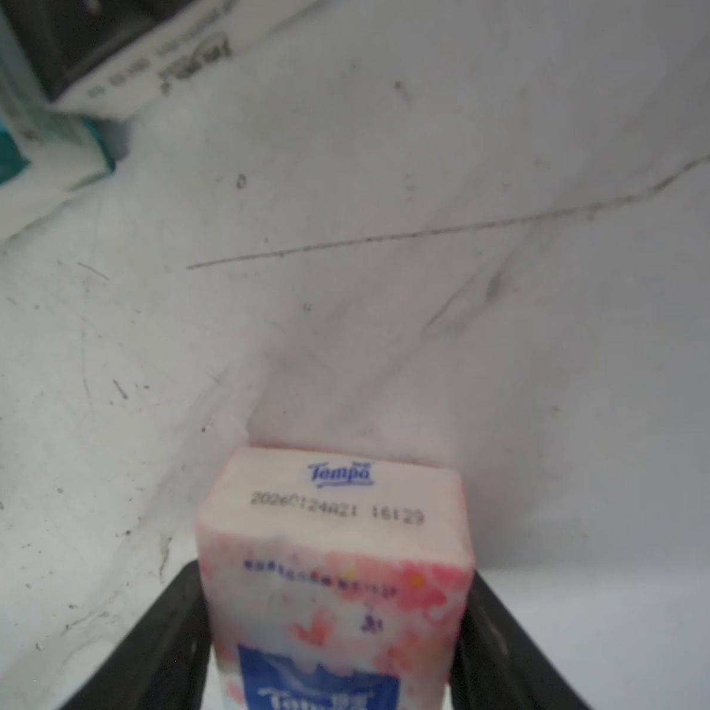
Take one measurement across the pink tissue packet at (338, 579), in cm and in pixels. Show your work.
Actual size ~ 4.9 cm
Opposite edges: (202, 579), (472, 579)
Apparent size = 472 - 202 = 270 px
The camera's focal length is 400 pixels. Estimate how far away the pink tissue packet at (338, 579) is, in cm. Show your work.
Depth = focal length * actual size / apparent size = 400 * 4.9 / 270 = 7.3 cm
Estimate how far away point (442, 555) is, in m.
0.07
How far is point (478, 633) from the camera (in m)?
0.07
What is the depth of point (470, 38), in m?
0.06
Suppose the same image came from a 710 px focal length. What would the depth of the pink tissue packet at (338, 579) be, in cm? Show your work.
Depth = focal length * actual size / apparent size = 710 * 4.9 / 270 = 12.9 cm
